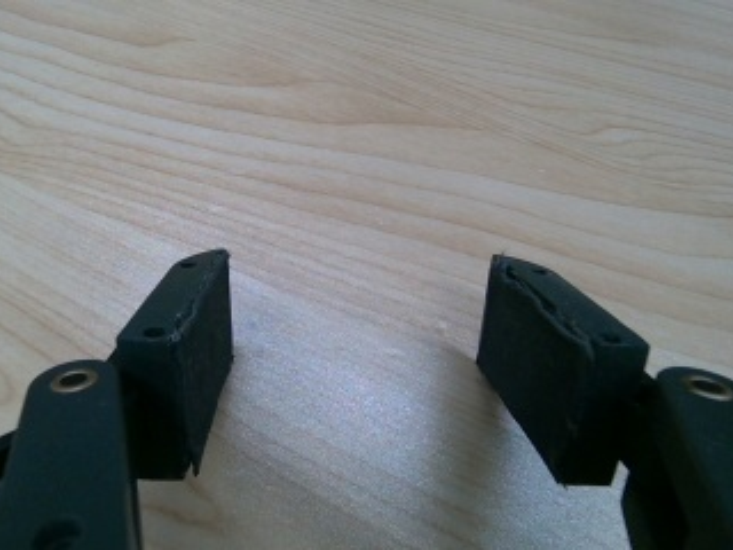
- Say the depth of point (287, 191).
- 136 millimeters
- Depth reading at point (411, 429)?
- 101 millimeters
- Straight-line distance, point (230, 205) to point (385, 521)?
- 85 millimeters
